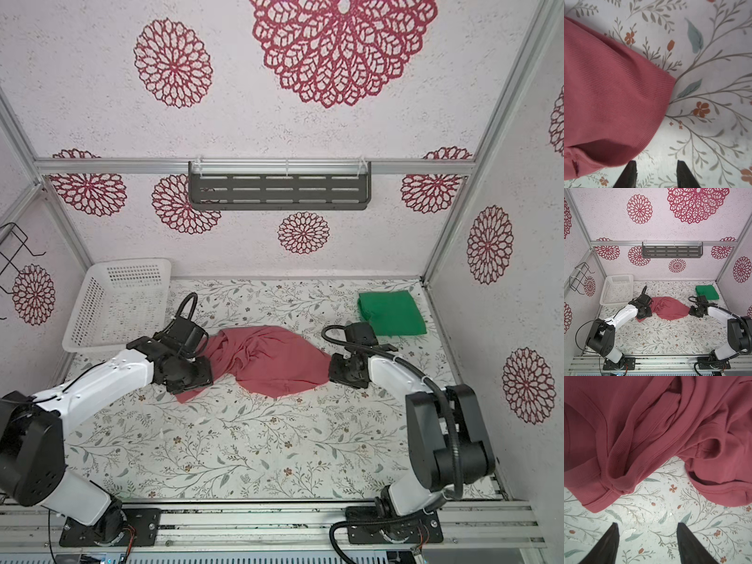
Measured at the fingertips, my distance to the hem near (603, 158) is 9.1 cm.
